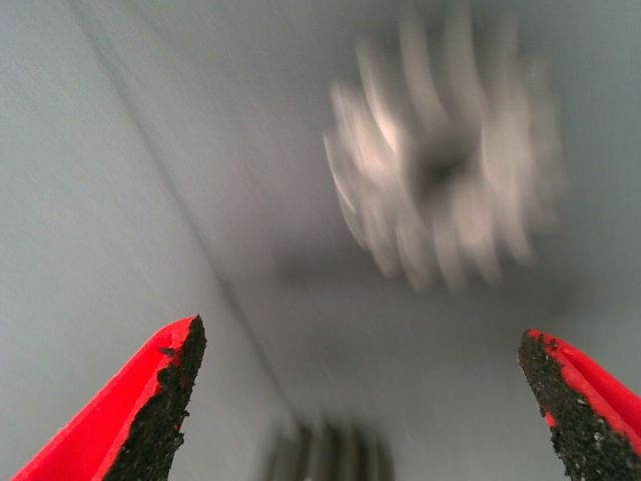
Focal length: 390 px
- Which is nearest the camera out of the point at (306, 340) and the point at (246, 197)?
(1) the point at (306, 340)
(2) the point at (246, 197)
- (2)
- What's the range from the camera to the point at (252, 403)?
(1) 0.10 m
(2) 0.14 m
- (2)
- the depth at the point at (438, 461)?
(1) 0.10 m
(2) 0.15 m
- (2)
- Depth comparison between the point at (264, 96) and the point at (35, 425): which is farther?
(1) the point at (35, 425)
(2) the point at (264, 96)
- (1)
- From the camera, how far is the point at (239, 173)?
(1) 0.06 m
(2) 0.10 m
(3) 0.03 m
- (2)
- What is the true 3D distance from the point at (239, 173) to the point at (438, 461)?
(1) 0.13 m
(2) 0.09 m
(3) 0.19 m
(4) 0.06 m
- (1)
